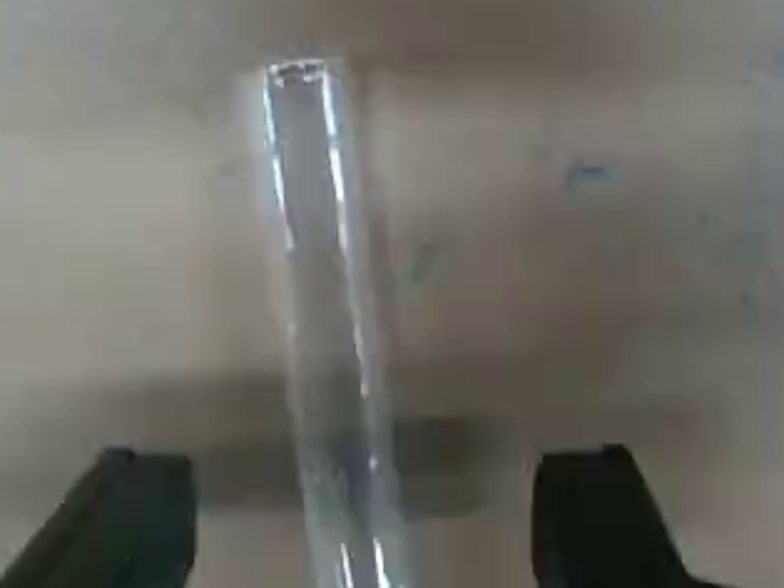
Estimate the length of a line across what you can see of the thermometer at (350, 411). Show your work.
True size ≈ 1.8 cm
Edges: (291, 418), (388, 407)
Apparent size = √((388 − 291)² + (418 − 407)²) = 98 px
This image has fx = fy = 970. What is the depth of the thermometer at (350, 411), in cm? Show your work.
Distance from the camera = focal length × true size ÷ apparent size = 970 × 1.8 ÷ 98 = 17.8 cm
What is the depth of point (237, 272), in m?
0.173
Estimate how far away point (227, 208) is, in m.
0.171
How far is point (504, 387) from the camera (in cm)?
17.8
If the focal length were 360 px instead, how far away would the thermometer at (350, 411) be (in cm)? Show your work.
Distance from the camera = focal length × true size ÷ apparent size = 360 × 1.8 ÷ 98 = 6.6 cm
